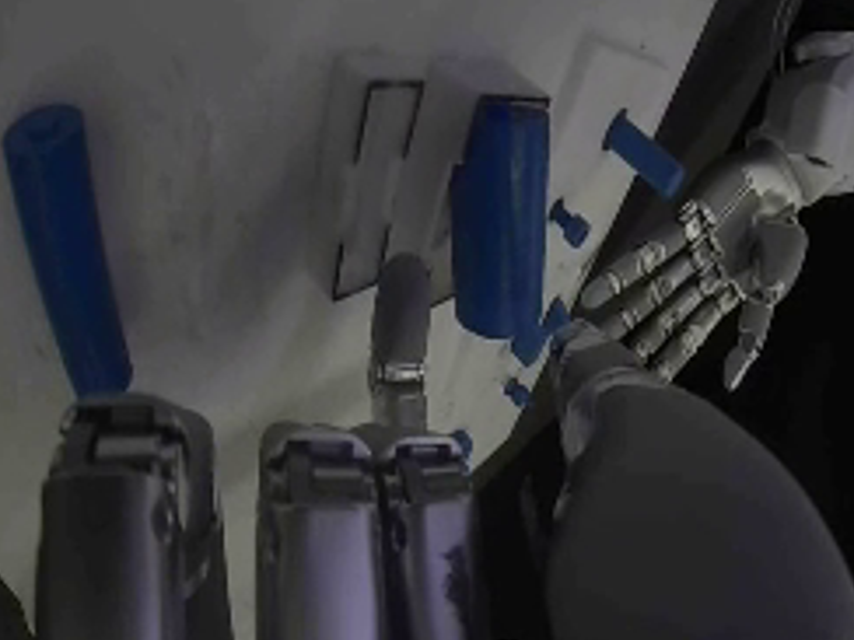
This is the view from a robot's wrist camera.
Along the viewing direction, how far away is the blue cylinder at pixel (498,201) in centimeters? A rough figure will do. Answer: about 13 centimeters
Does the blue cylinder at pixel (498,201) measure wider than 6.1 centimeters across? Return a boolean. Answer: false
